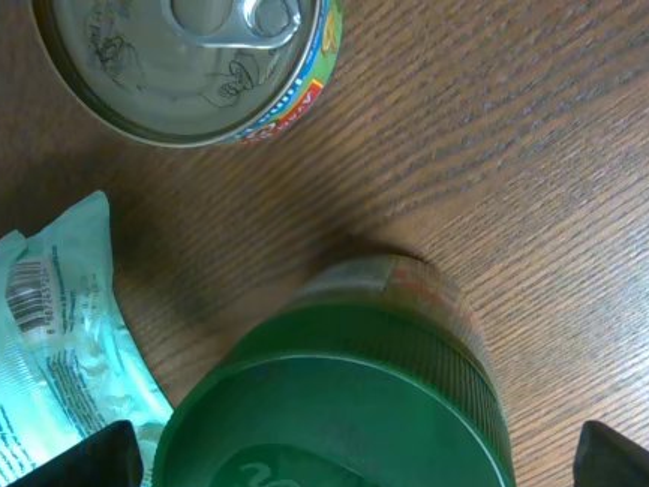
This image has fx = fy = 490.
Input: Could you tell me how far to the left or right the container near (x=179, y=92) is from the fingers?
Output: Left by 4.7 cm
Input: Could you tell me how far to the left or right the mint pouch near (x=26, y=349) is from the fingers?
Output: Left by 9.7 cm
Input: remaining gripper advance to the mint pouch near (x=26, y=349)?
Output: 4.5 cm
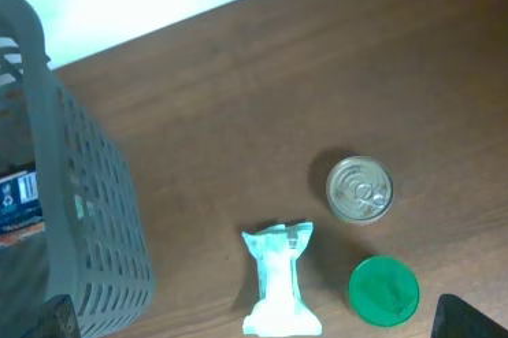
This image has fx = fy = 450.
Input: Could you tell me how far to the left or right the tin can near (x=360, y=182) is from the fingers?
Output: Right by 11.4 cm
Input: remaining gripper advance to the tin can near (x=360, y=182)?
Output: 37.5 cm
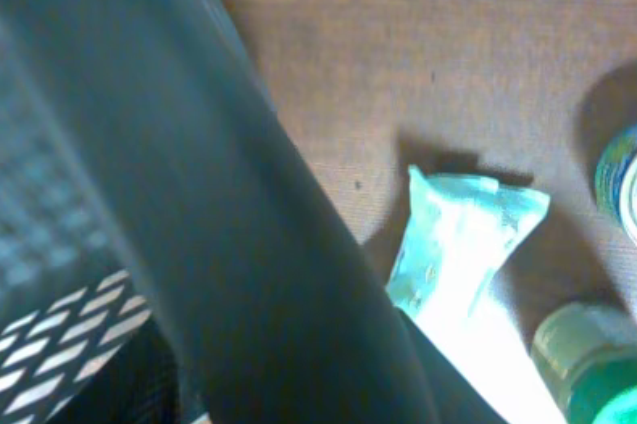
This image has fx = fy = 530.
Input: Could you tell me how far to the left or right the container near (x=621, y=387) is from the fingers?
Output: Right by 16.0 cm
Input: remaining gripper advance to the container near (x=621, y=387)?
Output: 10.5 cm
